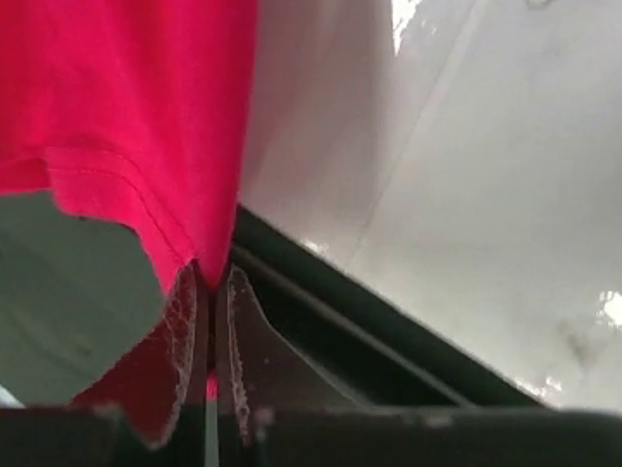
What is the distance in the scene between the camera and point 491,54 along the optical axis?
133mm

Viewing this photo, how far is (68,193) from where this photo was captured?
0.603ft

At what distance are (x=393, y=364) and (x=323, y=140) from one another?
0.061m

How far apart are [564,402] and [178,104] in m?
0.106

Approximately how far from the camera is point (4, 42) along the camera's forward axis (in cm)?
17.0

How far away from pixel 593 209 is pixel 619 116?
0.019 m

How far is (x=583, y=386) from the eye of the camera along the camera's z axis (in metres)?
0.154

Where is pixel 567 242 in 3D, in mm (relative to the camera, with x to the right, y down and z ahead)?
(51, 1, 142)

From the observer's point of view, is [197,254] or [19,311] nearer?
[197,254]

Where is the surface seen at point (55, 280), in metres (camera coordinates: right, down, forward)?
(-0.089, 0.016, 0.227)

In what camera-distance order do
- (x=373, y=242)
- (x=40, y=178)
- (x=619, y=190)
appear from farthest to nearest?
1. (x=40, y=178)
2. (x=373, y=242)
3. (x=619, y=190)

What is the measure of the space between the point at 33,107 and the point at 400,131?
10.0 cm

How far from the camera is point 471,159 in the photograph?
5.65 inches

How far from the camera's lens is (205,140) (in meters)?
0.139

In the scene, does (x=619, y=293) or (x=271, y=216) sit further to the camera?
(x=271, y=216)

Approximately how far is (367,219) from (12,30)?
106 millimetres

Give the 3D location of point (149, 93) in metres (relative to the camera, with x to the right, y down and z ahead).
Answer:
(-0.037, -0.032, 0.149)

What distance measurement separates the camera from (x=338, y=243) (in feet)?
0.553

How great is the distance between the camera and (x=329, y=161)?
6.28 inches

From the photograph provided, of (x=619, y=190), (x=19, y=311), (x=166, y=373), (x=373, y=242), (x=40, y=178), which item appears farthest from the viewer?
(x=19, y=311)

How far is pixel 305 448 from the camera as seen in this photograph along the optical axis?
1.34 inches

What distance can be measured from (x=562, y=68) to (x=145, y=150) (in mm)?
92
